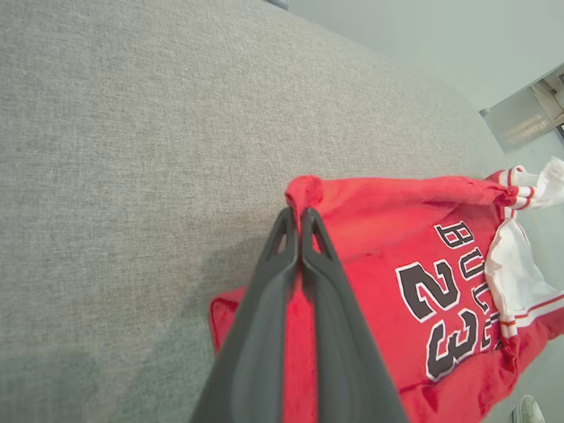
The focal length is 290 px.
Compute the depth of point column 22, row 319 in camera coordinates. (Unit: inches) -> 4.3in
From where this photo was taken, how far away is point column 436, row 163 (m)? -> 0.336m
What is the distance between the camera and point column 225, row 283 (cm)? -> 15.3cm
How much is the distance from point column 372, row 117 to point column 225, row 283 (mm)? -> 234mm
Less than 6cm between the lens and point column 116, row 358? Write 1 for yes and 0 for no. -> 0
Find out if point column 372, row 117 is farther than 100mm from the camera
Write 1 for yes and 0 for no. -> 1
